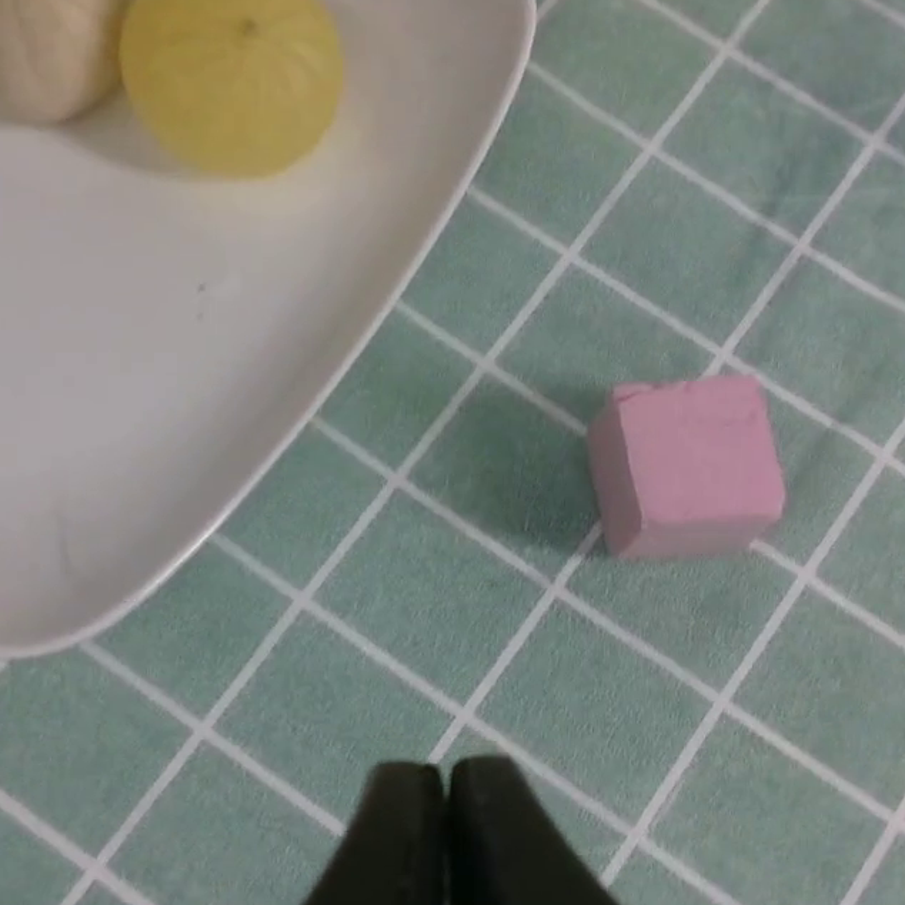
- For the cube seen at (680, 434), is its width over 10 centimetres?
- No.
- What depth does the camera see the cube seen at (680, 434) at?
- Approx. 11.7 inches.
